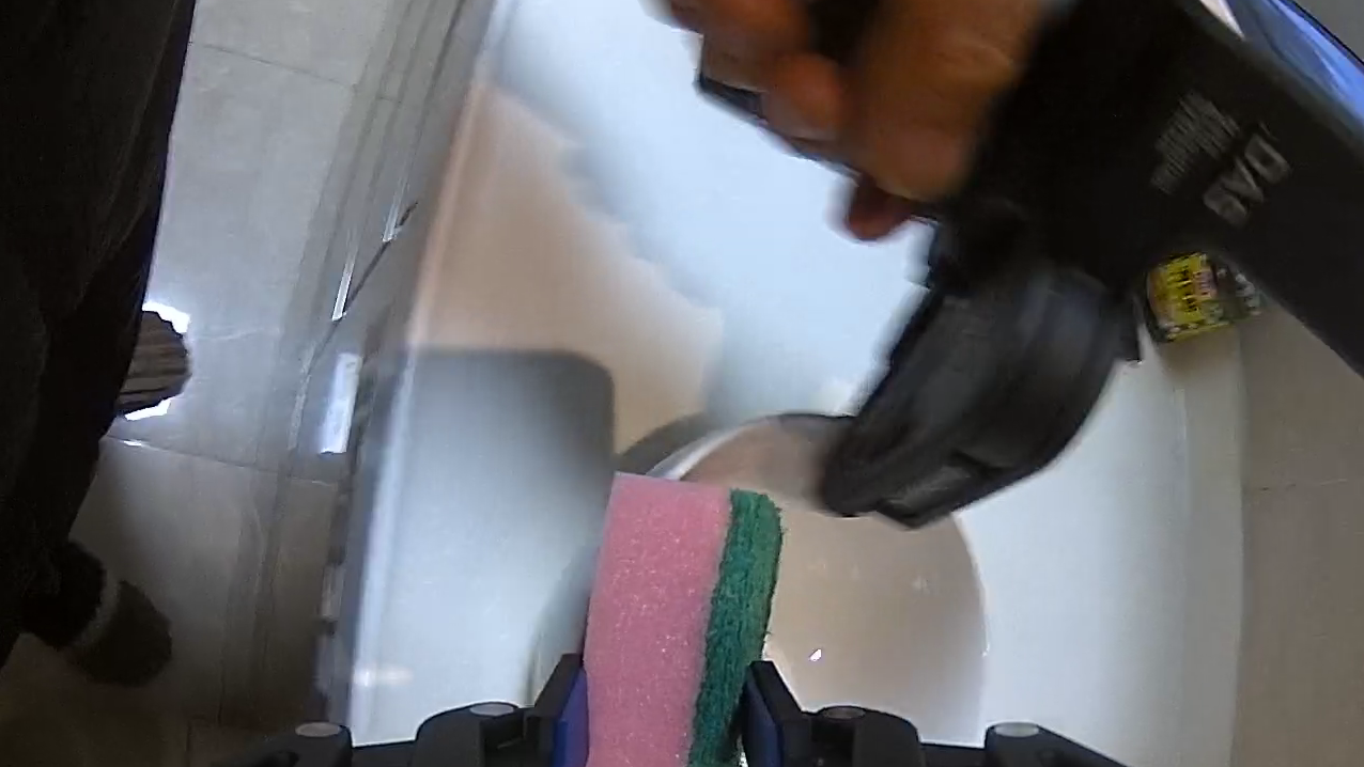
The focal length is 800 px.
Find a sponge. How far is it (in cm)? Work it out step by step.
Pixel: (679, 650)
Edge pixels: (584, 641), (746, 670)
Size in pixels = sqrt((746 - 584)^2 + (670 - 641)^2) = 165 px
Actual size ≈ 2.7 cm
Depth = focal length * actual size / size in pixels = 800 * 2.7 / 165 = 13.1 cm
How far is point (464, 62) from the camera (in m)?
0.259
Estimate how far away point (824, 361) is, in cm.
34.6
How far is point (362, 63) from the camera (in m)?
1.039
